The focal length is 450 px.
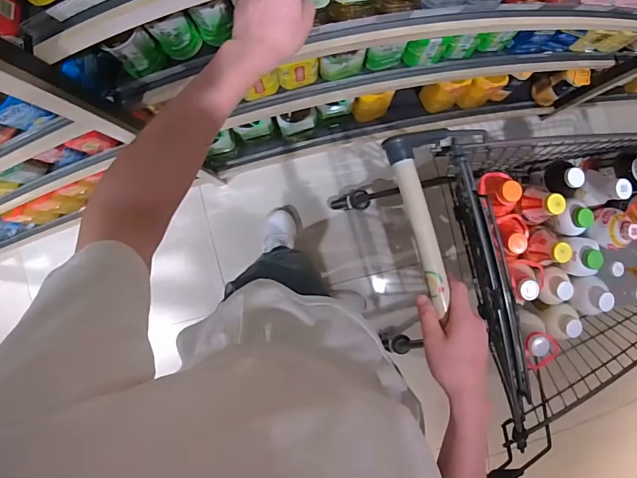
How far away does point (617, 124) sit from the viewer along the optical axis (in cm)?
142.5

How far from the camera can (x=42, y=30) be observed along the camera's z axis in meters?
0.413

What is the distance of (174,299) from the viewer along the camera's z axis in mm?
1507

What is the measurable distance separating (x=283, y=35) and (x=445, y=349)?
1.305ft

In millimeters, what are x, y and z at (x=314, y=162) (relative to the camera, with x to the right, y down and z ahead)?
(-13, -248, 1449)

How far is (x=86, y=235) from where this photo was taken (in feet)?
1.136

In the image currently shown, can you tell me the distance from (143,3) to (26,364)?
40.6 centimetres

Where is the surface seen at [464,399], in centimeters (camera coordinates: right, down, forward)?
(16.6, 17.6, 46.4)

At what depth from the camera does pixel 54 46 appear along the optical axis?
0.419 m

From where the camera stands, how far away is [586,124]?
1.423m

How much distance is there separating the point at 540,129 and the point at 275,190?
0.946 m

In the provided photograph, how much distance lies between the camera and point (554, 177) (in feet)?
2.710

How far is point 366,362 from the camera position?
518mm

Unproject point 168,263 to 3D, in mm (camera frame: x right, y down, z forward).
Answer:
(-504, 76, 1461)

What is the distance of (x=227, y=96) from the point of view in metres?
0.424
